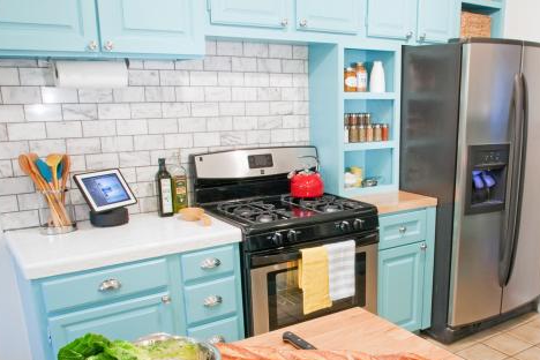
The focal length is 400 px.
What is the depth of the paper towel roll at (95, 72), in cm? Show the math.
Edge pixels: (54, 74), (128, 74)
Physical span across the view ≈ 33.5 cm
Span in pixels = 128 - 54 = 74 px
Distance from the camera = focal length · physical span / span in pixels = 400 · 33.5 / 74 = 181.1 cm
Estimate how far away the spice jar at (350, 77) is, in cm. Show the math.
Edge pixels: (350, 66), (350, 92)
Physical span across the view ≈ 16.4 cm
Span in pixels = 92 - 66 = 26 px
Distance from the camera = focal length · physical span / span in pixels = 400 · 16.4 / 26 = 252.3 cm
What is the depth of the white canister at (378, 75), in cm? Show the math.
Edge pixels: (377, 60), (377, 93)
Physical span across the view ≈ 20.9 cm
Span in pixels = 93 - 60 = 33 px
Distance from the camera = focal length · physical span / span in pixels = 400 · 20.9 / 33 = 253.3 cm
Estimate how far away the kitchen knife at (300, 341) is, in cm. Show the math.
Edge pixels: (283, 333), (315, 349)
Physical span across the view ≈ 9.5 cm
Span in pixels = √((315 - 283)² + (349 - 333)²) = 36 px
Distance from the camera = focal length · physical span / span in pixels = 400 · 9.5 / 36 = 105.6 cm
